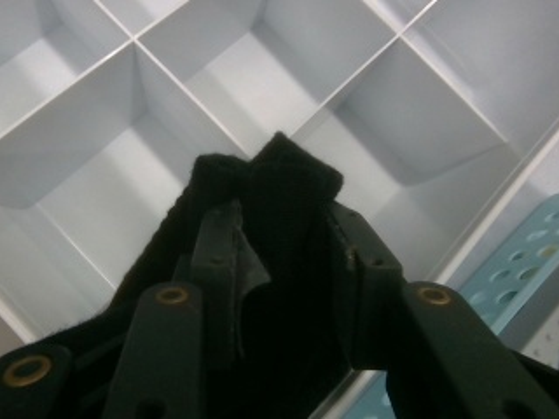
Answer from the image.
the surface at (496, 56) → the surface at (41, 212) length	0.236 m
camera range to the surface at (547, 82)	0.176 m
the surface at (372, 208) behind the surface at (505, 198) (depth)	0.077 m
